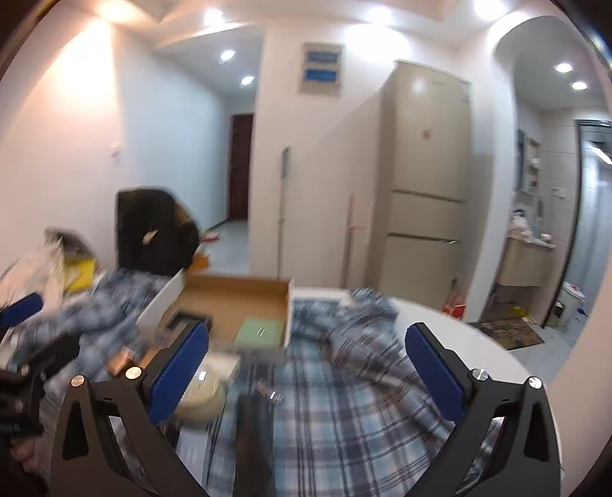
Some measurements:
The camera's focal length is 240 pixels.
Question: Check whether the distance from the camera to point (448, 145) exceeds 58 cm. (Y/N)
Answer: Y

Question: How much farther than point (404, 86) is point (228, 272) from the camera (cm)? Just the number.
Answer: 136.0

Question: What's the camera depth reading for point (404, 400) (cm)? Just the number.
Answer: 22.6

Question: What's the distance from my viewpoint to point (381, 384) (cm)? Just the number.
Answer: 27.1

Question: What's the camera's distance to point (258, 91) (cm)? Just the number.
Answer: 148.1

Question: I'd like to know the distance between point (275, 87) and point (448, 145). Answer in cm. Just the number.
Answer: 130.8

